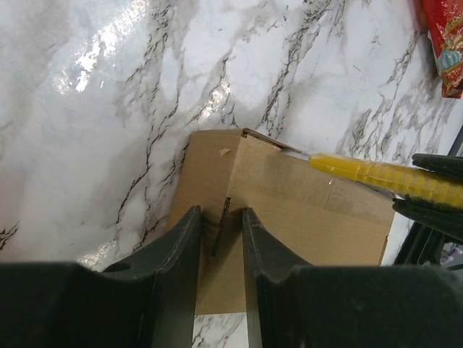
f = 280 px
Operator: What's the lateral misalignment of the red snack bag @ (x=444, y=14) relative to the jaws?
Robot: Right by 22.9 cm
Operator: How much left-right adjustment before the fingers are lined up with the box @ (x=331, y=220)?
Robot: Right by 7.2 cm
